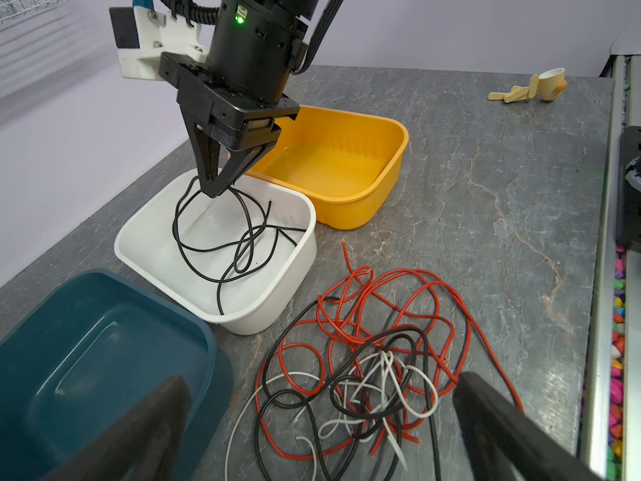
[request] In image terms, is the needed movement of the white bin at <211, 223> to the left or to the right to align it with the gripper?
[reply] right
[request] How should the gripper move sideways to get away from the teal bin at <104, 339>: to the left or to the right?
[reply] right
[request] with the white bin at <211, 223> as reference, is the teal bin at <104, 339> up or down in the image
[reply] down
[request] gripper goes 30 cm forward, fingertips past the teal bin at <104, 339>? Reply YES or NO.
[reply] YES
